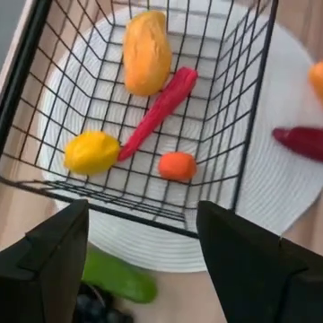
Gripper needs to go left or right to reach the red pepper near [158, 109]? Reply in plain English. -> Measured against the claw, the red pepper near [158, 109] lies right.
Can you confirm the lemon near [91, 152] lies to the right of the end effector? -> Nope.
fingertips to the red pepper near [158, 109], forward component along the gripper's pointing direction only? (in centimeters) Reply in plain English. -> The fingertips would draw level with the red pepper near [158, 109] after a forward move of 24.9 centimeters.
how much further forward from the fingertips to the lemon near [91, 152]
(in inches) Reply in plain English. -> The along-axis distance from the fingertips to the lemon near [91, 152] works out to 8.9 inches.
